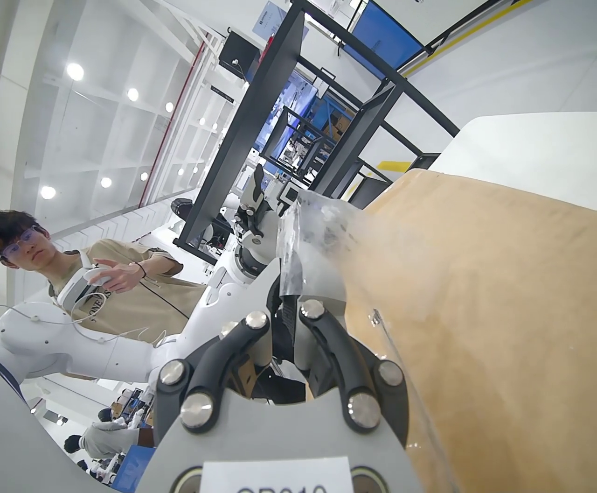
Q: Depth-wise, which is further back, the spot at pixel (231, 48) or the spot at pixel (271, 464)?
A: spot at pixel (231, 48)
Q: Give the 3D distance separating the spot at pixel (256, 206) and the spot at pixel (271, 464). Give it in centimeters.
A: 22.5
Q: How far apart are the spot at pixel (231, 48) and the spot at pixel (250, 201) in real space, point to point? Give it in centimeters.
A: 375.4
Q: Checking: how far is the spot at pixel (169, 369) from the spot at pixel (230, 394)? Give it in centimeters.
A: 2.0
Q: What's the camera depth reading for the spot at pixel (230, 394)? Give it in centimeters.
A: 6.6
